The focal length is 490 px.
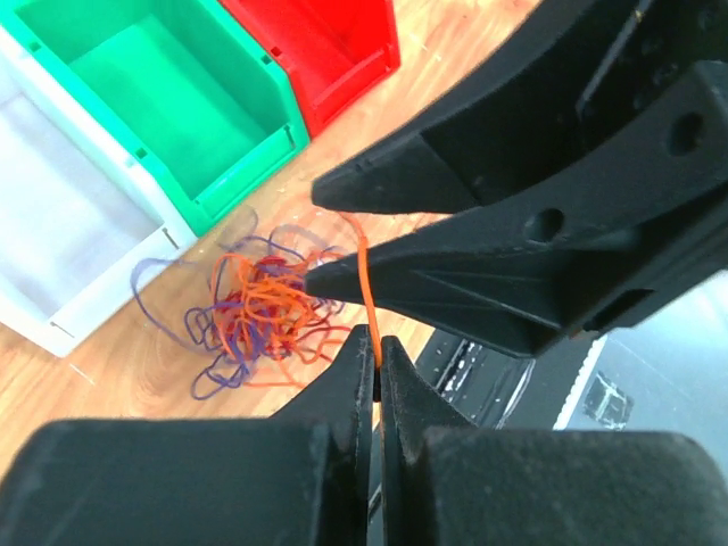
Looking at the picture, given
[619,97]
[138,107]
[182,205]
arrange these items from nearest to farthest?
[619,97], [182,205], [138,107]

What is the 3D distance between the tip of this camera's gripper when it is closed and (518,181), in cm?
7.4

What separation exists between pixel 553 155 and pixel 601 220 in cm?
6.6

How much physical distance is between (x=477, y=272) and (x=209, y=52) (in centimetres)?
34.5

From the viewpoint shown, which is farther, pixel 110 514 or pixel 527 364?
pixel 527 364

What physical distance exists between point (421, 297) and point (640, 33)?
9.0cm

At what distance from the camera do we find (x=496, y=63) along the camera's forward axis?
0.14m

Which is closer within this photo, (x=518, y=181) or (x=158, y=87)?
(x=518, y=181)

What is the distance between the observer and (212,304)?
0.38 metres

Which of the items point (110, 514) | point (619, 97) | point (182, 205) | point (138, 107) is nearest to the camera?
point (110, 514)

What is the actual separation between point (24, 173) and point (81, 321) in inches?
4.99

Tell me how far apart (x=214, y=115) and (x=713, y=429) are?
2.008 feet

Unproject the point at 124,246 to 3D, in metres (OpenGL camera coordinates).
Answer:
(-0.182, 0.020, -0.378)

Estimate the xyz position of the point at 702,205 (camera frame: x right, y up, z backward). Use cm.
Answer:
(6.6, 1.3, -9.2)

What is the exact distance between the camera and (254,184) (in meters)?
0.39

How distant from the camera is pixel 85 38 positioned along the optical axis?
376mm

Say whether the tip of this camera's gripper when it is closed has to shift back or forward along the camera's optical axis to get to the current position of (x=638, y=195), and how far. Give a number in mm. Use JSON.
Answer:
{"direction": "back", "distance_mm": 56}

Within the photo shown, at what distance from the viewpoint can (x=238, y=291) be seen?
386mm

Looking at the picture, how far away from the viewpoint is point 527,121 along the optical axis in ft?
0.47

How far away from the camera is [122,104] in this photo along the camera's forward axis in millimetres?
394

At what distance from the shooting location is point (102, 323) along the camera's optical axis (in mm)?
341

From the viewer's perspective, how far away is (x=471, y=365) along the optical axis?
455mm

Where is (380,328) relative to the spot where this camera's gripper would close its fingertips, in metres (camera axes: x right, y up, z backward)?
(0.011, -0.029, -0.283)

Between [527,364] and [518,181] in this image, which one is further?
[527,364]

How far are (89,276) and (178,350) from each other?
0.08m

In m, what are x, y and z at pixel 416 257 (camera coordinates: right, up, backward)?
(0.014, 0.004, -0.133)

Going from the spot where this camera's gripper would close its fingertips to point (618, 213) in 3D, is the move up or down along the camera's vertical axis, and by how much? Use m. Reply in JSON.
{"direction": "up", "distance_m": 0.032}
